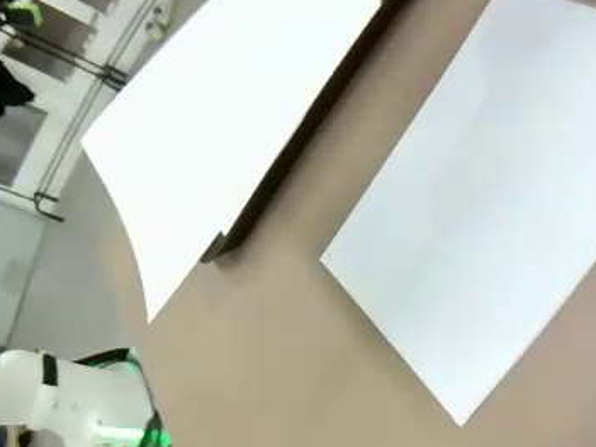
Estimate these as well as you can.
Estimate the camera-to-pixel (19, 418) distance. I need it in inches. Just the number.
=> 30.8
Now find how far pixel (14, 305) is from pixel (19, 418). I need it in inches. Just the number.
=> 162.6
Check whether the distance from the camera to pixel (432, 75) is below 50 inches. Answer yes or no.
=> yes
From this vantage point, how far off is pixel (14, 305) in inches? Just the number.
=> 175.8
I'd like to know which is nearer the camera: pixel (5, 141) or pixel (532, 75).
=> pixel (532, 75)
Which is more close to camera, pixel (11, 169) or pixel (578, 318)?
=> pixel (578, 318)
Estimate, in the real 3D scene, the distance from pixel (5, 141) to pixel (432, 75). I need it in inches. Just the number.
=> 163.8
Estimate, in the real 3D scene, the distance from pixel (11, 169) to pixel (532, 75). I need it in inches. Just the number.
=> 170.6
